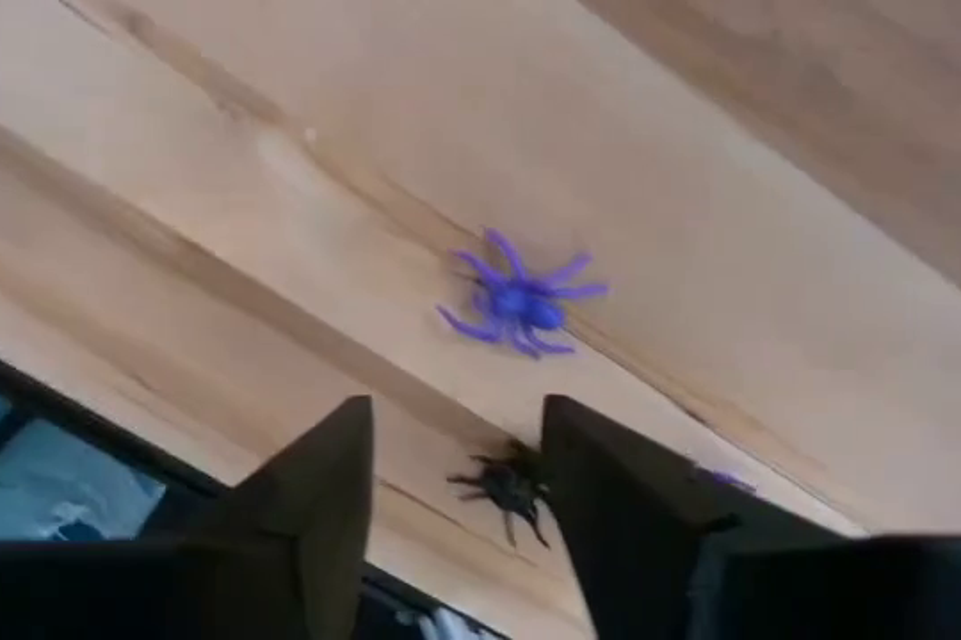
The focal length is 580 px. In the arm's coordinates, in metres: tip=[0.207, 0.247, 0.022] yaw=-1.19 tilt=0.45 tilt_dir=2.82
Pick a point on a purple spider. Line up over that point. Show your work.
Purple spider: pixel (522, 304)
Where the gripper would land: (496, 327)
Offset right in the picture ≈ 0.004 m
Offset up in the picture ≈ 0.008 m
Picture right, in the arm's axes = (cos(yaw), sin(yaw)) = (cos(-1.19), sin(-1.19)) = (0.372, -0.928)
Picture up, in the arm's axes = (-sin(yaw), cos(yaw)) = (0.928, 0.372)
Move = offset right * picture right + offset up * picture up = 0.004 * (0.372, -0.928) + 0.008 * (0.928, 0.372) = (0.009, -0.001) m
New position = tip + move = (0.207, 0.247) + (0.009, -0.001) = (0.216, 0.246) m
Distance to move = sqrt(0.009^2 + (-0.001)^2) = 0.009 m
Lined up to begin with (within 0.02 m)? 0.009 < 0.02, so yes
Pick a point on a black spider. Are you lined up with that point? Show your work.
Black spider: pixel (504, 488)
Where the gripper would land: (496, 327)
Offset right in the picture ≈ 0.008 m
Offset up in the picture ≈ -0.057 m
Picture right, in the arm's axes = (cos(yaw), sin(yaw)) = (cos(-1.19), sin(-1.19)) = (0.372, -0.928)
Picture up, in the arm's axes = (-sin(yaw), cos(yaw)) = (0.928, 0.372)
Move = offset right * picture right + offset up * picture up = 0.008 * (0.372, -0.928) + (-0.057) * (0.928, 0.372) = (-0.050, -0.029) m
New position = tip + move = (0.207, 0.247) + (-0.050, -0.029) = (0.157, 0.218) m
Distance to move = sqrt((-0.050)^2 + (-0.029)^2) = 0.058 m
Lined up (within 0.02 m)? 0.058 >= 0.02, so no
